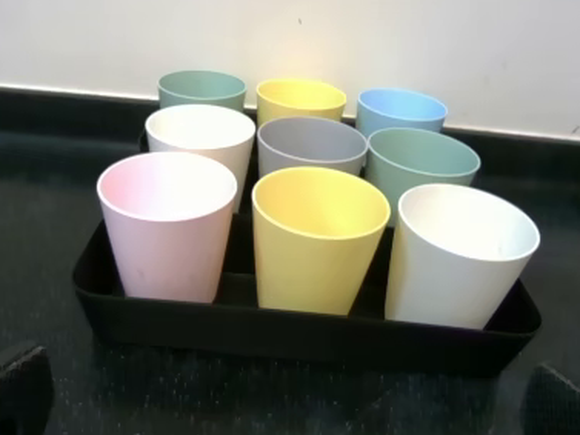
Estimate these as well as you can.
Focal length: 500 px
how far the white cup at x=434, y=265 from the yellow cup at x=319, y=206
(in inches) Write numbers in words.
Three inches.
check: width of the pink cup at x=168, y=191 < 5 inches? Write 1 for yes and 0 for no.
1
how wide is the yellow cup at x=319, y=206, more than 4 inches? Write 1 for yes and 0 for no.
0
